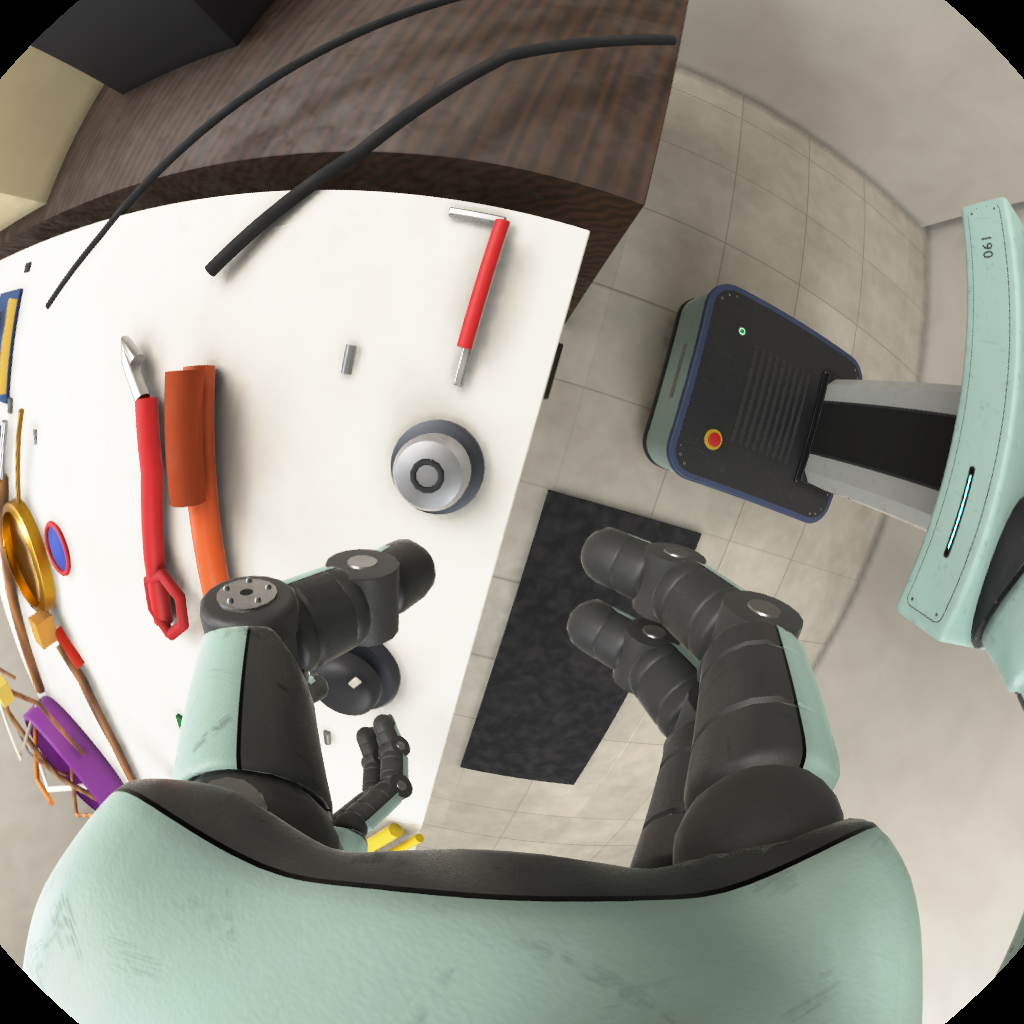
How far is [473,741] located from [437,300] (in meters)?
1.517

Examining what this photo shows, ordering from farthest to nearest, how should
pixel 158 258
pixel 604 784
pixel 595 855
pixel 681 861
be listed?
pixel 595 855 → pixel 604 784 → pixel 158 258 → pixel 681 861

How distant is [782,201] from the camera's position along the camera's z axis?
0.853 m

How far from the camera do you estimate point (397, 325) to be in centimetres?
30.5

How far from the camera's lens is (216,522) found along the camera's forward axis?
1.098 feet

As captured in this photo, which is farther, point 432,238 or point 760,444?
point 760,444

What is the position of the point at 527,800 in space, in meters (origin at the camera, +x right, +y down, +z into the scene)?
(0.071, 1.314, 1.517)

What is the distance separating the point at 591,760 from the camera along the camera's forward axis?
143.5 centimetres

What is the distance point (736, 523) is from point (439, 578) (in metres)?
1.112

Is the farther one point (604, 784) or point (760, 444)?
point (604, 784)

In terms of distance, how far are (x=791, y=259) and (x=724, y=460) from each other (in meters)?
0.822

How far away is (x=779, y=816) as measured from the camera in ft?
0.099

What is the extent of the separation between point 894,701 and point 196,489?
1857 mm

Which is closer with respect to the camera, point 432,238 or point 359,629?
point 359,629

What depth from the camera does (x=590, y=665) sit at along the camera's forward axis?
1275 millimetres

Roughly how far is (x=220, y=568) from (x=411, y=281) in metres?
0.339

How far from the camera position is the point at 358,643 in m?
0.111

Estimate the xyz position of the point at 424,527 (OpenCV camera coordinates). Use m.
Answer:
(-0.078, 0.014, 0.352)

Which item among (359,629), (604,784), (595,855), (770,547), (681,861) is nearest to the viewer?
(681,861)

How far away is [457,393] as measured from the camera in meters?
0.321

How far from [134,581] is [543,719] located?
4.373ft

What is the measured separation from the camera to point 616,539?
13.7 cm

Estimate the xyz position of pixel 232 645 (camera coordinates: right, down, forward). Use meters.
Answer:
(-0.057, 0.027, 0.066)
